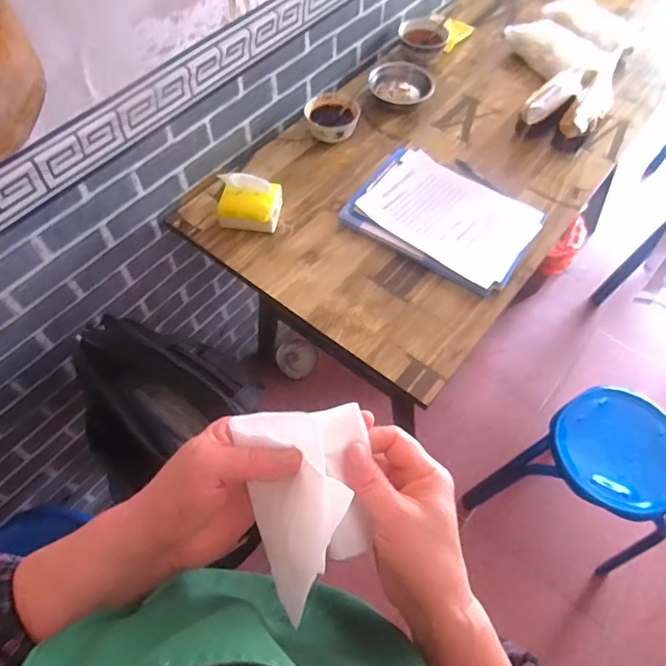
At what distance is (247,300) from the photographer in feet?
4.685

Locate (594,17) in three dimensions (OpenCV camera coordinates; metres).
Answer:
(0.614, -0.741, 1.220)

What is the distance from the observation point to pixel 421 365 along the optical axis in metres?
0.835

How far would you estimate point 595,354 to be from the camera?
166.5 centimetres

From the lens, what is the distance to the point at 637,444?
3.507 ft

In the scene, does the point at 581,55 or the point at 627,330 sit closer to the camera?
the point at 581,55

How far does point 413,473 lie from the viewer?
0.349 m

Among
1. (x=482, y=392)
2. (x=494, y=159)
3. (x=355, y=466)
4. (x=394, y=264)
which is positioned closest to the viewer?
(x=355, y=466)

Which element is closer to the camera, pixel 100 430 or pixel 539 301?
pixel 100 430

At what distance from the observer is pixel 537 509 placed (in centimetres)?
140.9

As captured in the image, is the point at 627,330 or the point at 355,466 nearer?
the point at 355,466

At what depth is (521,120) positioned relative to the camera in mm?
1083

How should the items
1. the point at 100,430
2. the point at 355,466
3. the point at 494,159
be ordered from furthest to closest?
the point at 494,159, the point at 100,430, the point at 355,466

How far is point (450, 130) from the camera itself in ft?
3.708

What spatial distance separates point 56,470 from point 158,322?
386 millimetres

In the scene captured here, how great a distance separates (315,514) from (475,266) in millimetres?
687

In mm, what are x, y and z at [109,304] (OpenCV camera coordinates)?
(-434, -56, 1018)

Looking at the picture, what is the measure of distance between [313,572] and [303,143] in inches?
38.36

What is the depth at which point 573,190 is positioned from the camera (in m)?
1.046

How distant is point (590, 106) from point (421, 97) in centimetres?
34.6

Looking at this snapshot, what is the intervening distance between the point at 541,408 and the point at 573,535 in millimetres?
368

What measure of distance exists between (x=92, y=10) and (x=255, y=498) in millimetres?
680

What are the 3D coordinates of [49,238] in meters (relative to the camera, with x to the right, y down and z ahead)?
(-0.447, -0.149, 0.831)
